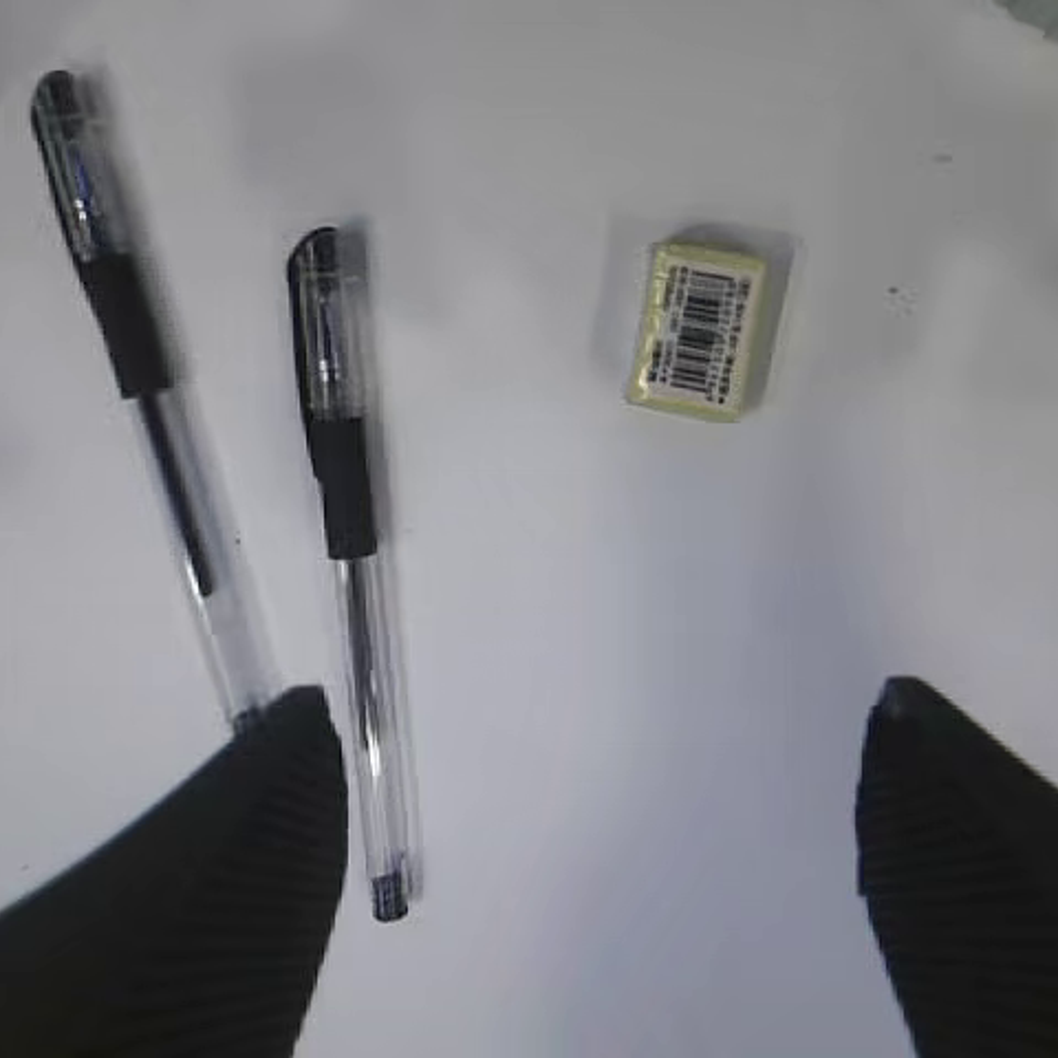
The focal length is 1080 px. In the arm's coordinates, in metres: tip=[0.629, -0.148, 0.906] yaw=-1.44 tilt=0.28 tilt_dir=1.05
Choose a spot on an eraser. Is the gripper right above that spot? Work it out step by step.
Eraser: at (706, 329)
Where the gripper would land: (697, 485)
Error right in the image: about 0.001 m
Error up in the image: about 0.032 m
Image right, in the arm's axes = (cos(yaw), sin(yaw)) = (cos(-1.44), sin(-1.44)) = (0.130, -0.991)
Image up, in the arm's axes = (-sin(yaw), cos(yaw)) = (0.991, 0.130)
Move = error right * image right + error up * image up = 0.001 * (0.130, -0.991) + 0.032 * (0.991, 0.130) = (0.032, 0.003) m
New position = tip + move = (0.629, -0.148) + (0.032, 0.003) = (0.661, -0.145) m
Length of the move = sqrt(0.032^2 + 0.003^2) = 0.032 m
Lined up (within 0.02 m)? 0.032 >= 0.02, so no
